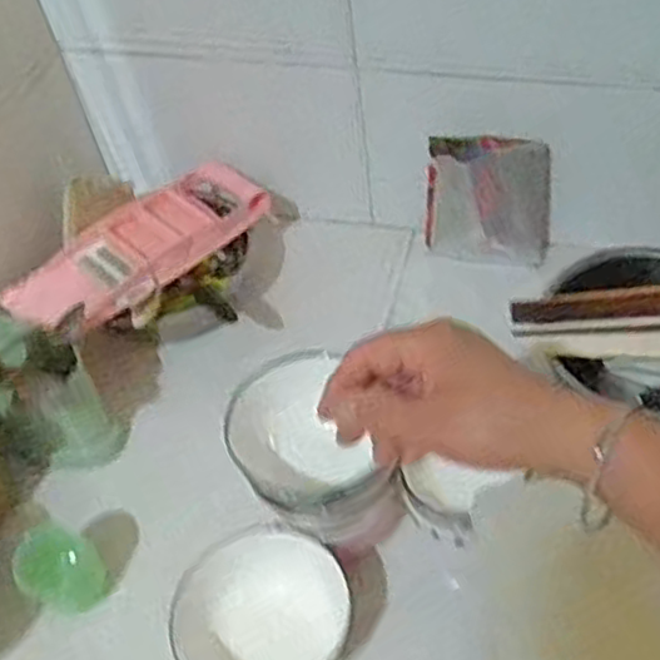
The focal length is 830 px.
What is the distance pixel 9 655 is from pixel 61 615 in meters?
0.05

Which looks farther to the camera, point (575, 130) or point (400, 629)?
point (575, 130)

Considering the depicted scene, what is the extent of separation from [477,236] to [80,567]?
19.22 inches

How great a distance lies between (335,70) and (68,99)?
28.9 centimetres

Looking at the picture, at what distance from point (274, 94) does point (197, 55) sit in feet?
0.29

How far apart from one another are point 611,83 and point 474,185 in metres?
0.17

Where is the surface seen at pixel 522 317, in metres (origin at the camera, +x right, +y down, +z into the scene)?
(0.180, -0.012, 0.764)

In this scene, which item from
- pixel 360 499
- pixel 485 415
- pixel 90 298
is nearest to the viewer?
pixel 485 415

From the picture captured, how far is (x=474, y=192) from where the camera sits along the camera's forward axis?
33.15 inches

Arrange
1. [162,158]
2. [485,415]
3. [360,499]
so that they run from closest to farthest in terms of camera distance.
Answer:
[485,415], [360,499], [162,158]

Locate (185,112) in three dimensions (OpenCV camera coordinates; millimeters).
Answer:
(-156, -238, 928)

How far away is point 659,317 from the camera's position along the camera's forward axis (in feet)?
2.34

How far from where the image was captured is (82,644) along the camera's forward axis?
665mm

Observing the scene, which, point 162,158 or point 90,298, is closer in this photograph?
point 90,298

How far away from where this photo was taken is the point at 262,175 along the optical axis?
963 millimetres

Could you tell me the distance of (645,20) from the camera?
0.74 m

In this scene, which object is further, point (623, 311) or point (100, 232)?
point (100, 232)

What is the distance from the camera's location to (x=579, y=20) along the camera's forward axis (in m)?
0.79

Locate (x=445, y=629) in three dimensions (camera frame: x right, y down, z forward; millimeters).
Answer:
(88, 228, 627)

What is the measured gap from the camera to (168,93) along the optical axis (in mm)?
916

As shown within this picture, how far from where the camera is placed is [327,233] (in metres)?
0.98

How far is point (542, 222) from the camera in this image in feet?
2.88

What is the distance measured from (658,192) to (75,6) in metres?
0.62
